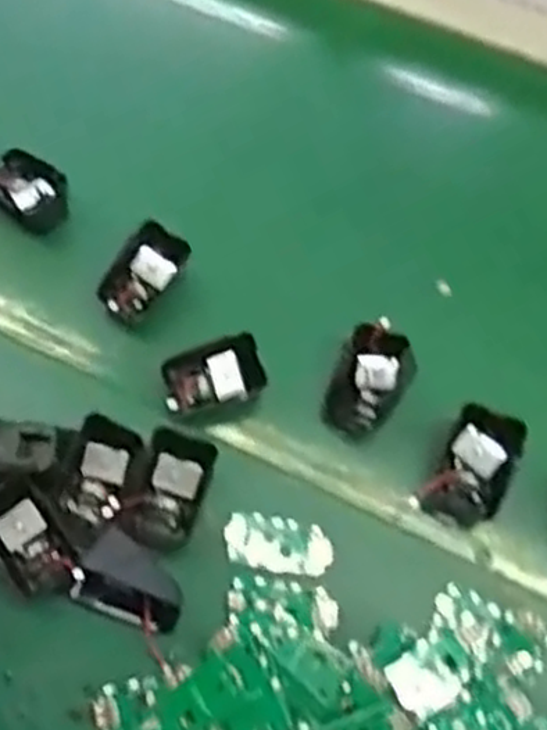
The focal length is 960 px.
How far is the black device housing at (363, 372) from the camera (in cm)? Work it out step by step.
Edge pixels: (389, 323), (329, 427)
Actual span ≈ 8.0 cm
Span in pixels = sqrt((389 - 329)^2 + (427 - 323)^2) = 120 px
Depth = focal length * actual span / span in pixels = 960 * 8.0 / 120 = 64.0 cm
